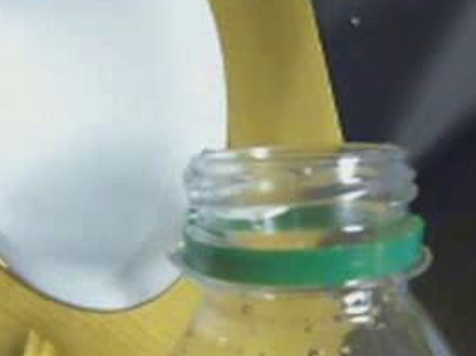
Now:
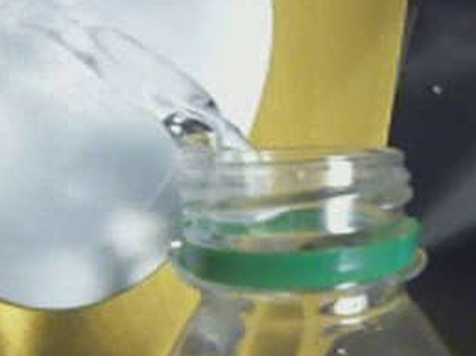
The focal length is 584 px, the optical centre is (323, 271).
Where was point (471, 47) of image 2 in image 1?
out of view
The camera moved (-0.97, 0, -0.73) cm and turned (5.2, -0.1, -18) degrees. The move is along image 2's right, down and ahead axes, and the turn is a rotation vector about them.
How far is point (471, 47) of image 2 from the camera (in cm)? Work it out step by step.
Match in image 1: out of view, so can't triangulate
Depth by eye ≈ 64.4 cm
